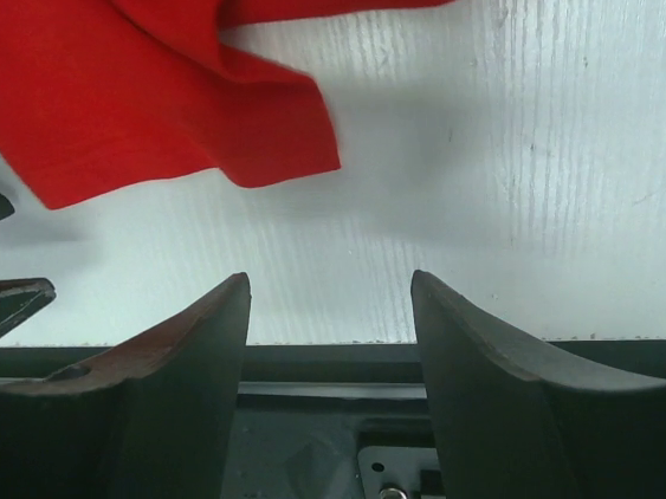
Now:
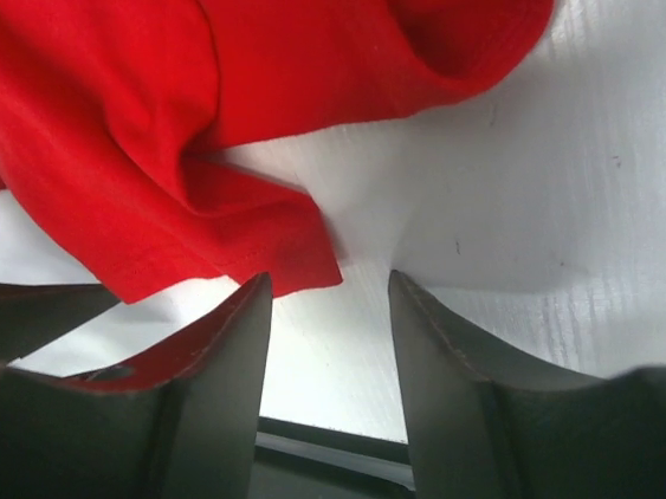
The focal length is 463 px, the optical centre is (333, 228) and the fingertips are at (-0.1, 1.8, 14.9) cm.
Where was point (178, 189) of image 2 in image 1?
[213, 59]
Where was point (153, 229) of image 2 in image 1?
[112, 116]
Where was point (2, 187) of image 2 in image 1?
out of view
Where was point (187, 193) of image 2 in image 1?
[222, 65]
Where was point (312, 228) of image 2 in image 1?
[316, 111]
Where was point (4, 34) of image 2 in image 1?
out of view
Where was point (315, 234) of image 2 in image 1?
[318, 117]
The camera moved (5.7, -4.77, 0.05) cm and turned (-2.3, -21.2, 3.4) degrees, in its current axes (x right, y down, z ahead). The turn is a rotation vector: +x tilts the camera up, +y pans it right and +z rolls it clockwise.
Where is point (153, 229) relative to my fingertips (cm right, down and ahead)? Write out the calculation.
Match in image 1: (112, 116)
Lens distortion: small
Without the rotation = (112, 116) rotated by (2.3, 21.2, -3.4) degrees = (291, 115)
Shift in x = 291 - 153 = 138 px
Pixels from centre = 291 - 333 = -42 px
Depth = (focal length · move right - pixels from centre · move ahead) / shift = (463 · 5.7 - (-42) · 0.05) / 138 = (2639.1 - (-2.1)) / 138 = 2641.2 / 138 = 19.1 cm
Right of the camera = (x - centre x) · depth / focal length = (153 - 333) · 19.1 / 463 = -7.4 cm
Down from the camera = (y - centre y) · depth / focal length = (229 - 228) · 19.1 / 463 = 0.0 cm
Offset = (right, down, depth) - fingertips = (-7.4, 0.0, 19.1) - (-0.1, 1.8, 14.9) = (-7.3, -1.8, 4.2) cm
Is that point where the fingertips would close? no
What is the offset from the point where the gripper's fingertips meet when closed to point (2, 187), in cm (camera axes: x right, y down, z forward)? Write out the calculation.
Match in image 1: out of view, so can't triangulate
Depth ≈ 23.9 cm
Right of the camera ≈ -17.3 cm
Down from the camera ≈ -2.2 cm
Offset = (right, down, depth) - fingertips = (-17.3, -2.2, 23.9) - (-0.1, 1.8, 14.9) = (-17.2, -4.0, 9.0) cm
Is that point where the fingertips would close? no
